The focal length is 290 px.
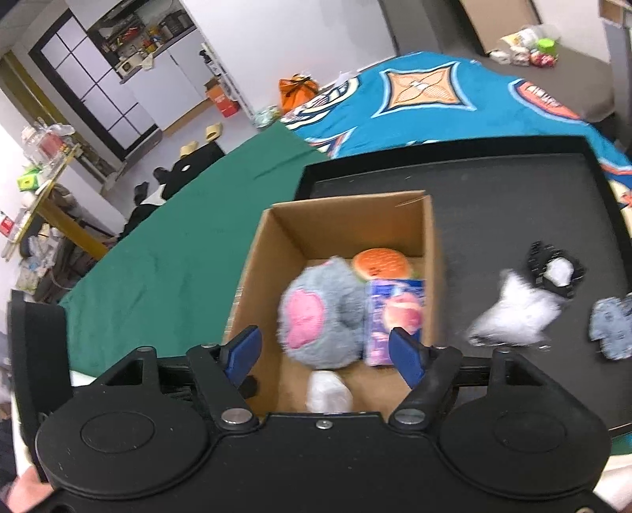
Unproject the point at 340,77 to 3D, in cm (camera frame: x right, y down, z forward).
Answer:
(7.7, -86.1, 119.4)

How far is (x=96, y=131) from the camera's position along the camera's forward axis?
211.6 centimetres

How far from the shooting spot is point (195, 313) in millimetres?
386

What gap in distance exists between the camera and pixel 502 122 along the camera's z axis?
0.343 meters

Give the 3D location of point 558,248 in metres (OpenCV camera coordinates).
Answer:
(0.239, -0.012, 0.231)

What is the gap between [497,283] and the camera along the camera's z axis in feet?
0.807

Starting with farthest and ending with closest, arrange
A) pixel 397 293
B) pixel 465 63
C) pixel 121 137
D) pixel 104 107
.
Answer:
pixel 121 137
pixel 104 107
pixel 465 63
pixel 397 293

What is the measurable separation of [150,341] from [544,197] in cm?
57.9

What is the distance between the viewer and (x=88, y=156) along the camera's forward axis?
6.958 ft

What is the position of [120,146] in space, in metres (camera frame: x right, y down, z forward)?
(-2.157, -1.209, 2.403)

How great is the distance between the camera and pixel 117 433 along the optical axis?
0.136 feet

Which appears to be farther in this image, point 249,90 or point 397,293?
point 249,90

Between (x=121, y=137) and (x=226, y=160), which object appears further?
(x=121, y=137)

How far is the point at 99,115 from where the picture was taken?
205.3cm

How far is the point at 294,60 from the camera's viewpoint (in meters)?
1.207

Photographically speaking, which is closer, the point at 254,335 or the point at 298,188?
the point at 254,335

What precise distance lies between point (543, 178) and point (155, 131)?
3.152m

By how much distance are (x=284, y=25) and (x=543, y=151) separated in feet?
4.378

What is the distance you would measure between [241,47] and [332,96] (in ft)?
3.070

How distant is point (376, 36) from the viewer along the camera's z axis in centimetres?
123.7

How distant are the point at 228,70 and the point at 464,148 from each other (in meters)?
1.295

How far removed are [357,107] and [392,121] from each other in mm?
93

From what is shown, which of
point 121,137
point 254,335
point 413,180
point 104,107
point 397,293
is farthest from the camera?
point 121,137
